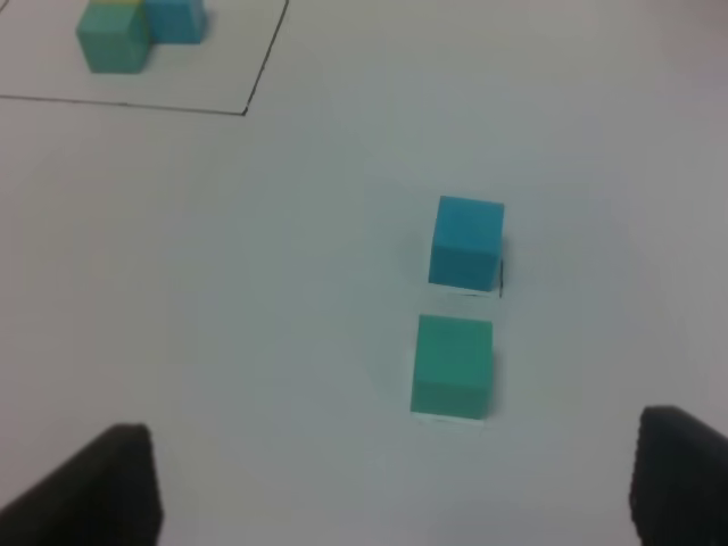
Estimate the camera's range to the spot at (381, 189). approximately 49.2 centimeters
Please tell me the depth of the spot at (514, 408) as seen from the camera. approximately 38.6 centimeters
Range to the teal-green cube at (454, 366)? approximately 36.1 centimeters
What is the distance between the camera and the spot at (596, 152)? approximately 51.7 centimeters
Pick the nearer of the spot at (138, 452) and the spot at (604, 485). the spot at (138, 452)
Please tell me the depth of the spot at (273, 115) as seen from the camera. approximately 54.2 centimeters
